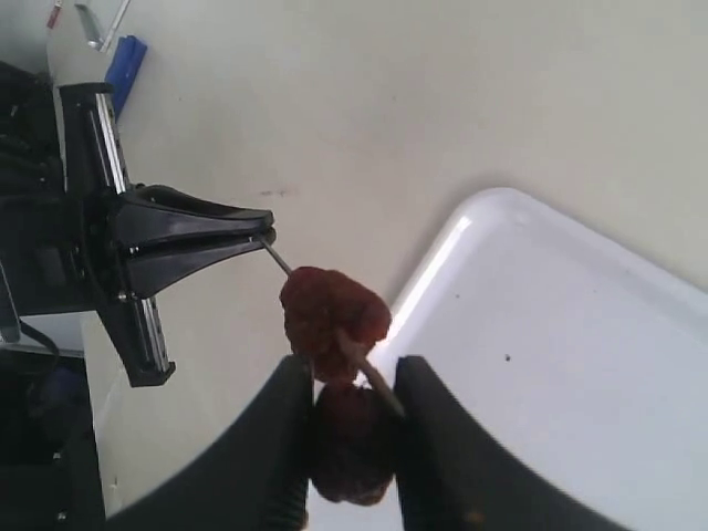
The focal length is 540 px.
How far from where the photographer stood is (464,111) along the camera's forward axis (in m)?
0.326

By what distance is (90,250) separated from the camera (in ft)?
0.881

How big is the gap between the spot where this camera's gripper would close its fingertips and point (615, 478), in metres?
0.152

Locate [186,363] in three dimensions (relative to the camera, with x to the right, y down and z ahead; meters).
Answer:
(-0.148, 0.106, 0.488)

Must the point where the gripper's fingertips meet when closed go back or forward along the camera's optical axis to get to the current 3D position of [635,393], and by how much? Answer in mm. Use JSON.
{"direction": "forward", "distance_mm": 98}

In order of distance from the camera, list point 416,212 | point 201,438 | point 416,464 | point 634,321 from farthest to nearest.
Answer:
point 201,438, point 416,212, point 634,321, point 416,464

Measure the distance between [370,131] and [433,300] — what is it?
14.3 centimetres

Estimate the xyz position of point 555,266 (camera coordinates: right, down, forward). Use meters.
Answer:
(0.095, 0.010, 0.257)

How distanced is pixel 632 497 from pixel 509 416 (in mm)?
58

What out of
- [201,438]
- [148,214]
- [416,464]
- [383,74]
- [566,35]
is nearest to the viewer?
[416,464]

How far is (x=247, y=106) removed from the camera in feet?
1.769

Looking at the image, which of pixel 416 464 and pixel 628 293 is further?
pixel 628 293

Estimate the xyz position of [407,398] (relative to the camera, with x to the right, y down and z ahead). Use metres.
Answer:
(0.010, 0.028, 0.098)

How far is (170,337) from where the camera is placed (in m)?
0.523

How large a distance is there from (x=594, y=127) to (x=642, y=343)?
4.13 inches

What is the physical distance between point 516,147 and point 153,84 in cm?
63.4

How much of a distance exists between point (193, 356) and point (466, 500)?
448 millimetres

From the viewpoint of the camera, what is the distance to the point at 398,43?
390mm

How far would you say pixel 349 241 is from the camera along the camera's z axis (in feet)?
1.213

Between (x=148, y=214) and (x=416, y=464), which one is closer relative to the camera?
(x=416, y=464)

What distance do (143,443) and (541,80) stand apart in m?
0.448

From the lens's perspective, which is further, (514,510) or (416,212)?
(416,212)

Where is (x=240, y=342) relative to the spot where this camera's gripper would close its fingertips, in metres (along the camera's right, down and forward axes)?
(-0.088, 0.046, 0.313)

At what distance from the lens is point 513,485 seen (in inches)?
2.80

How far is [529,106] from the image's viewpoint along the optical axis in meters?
0.293

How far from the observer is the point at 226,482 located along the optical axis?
0.231 feet

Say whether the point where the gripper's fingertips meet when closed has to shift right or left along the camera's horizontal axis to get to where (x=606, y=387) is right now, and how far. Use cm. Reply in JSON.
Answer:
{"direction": "right", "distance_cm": 10.5}
